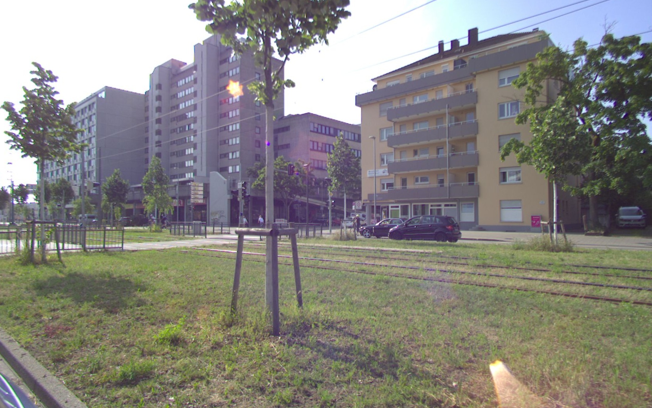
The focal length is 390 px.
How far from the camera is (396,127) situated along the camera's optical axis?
139 feet

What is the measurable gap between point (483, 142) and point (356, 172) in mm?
17877

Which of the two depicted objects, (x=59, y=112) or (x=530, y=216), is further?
(x=530, y=216)

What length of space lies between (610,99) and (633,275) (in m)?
23.6

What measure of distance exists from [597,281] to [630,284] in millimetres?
575

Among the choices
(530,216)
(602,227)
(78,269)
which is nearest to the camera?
(78,269)

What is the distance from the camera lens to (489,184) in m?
34.6

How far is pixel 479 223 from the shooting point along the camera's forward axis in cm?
3505

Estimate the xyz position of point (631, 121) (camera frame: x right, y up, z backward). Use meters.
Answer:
(18.56, 4.87, -23.82)

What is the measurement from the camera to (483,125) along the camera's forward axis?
34954mm

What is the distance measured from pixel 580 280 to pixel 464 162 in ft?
95.1

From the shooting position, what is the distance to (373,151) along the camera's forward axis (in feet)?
146

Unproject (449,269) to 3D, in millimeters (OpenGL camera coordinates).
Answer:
(3176, -1629, -10108)

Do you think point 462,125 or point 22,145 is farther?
point 462,125

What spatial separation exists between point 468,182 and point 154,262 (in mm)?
31861

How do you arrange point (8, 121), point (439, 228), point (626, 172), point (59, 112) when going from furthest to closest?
point (626, 172) → point (439, 228) → point (59, 112) → point (8, 121)

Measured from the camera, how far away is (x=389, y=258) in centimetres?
1250

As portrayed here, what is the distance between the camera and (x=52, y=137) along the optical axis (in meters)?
11.2

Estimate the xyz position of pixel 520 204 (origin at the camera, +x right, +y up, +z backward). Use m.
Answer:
(16.35, 0.00, -32.90)

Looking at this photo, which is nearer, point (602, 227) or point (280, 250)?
point (280, 250)

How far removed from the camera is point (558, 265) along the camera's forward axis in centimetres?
1061

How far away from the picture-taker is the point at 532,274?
9054 millimetres

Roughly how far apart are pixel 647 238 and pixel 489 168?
12376 millimetres
